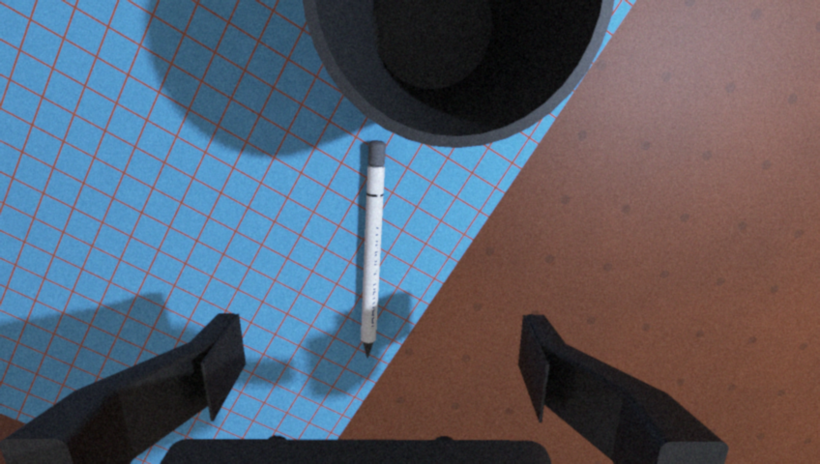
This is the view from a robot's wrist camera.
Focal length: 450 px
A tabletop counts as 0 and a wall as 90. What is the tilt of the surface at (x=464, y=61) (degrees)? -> 0
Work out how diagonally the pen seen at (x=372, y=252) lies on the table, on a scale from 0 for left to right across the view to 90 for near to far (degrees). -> 86
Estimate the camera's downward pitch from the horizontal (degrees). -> 72
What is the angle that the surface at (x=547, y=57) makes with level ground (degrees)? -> 81
